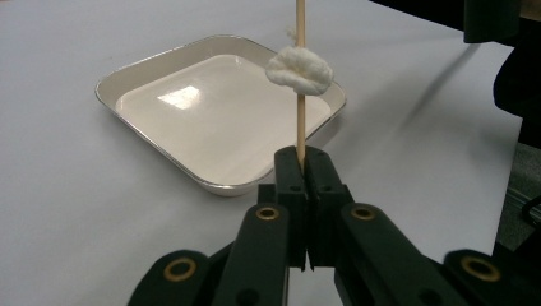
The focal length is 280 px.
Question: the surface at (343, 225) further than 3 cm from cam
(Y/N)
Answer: Y

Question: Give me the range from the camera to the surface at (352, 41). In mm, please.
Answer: It's 353 mm away.

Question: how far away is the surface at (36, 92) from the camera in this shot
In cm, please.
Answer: About 21.2 cm.

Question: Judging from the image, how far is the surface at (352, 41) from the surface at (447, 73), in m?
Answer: Best guess: 0.117 m.

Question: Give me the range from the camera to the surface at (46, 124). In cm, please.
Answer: It's roughly 19.1 cm from the lens.

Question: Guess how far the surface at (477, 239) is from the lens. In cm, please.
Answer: Its depth is about 16.8 cm.

